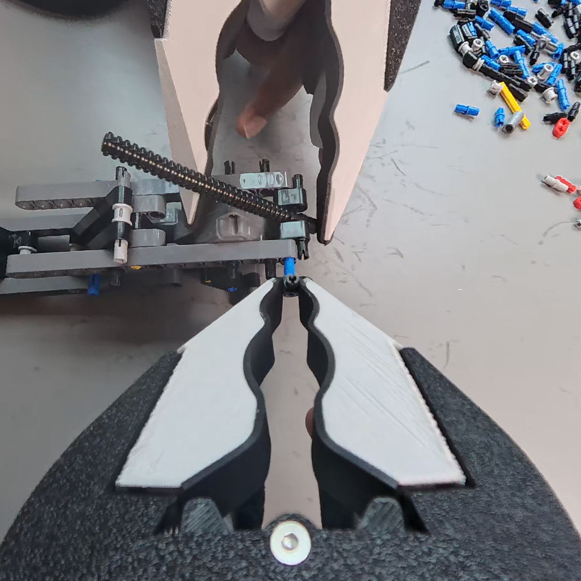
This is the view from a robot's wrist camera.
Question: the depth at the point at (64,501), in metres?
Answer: 0.058 m

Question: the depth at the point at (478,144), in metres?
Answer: 0.252 m

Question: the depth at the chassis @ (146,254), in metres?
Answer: 0.148 m

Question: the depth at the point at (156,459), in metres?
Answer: 0.065 m

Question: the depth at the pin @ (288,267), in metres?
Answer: 0.150 m

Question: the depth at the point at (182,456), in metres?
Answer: 0.066 m

